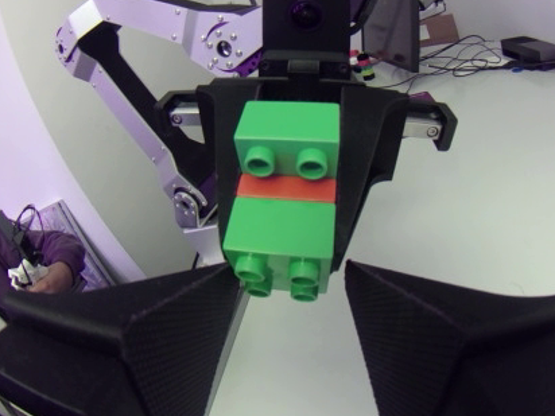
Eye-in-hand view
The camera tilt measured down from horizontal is 29°.
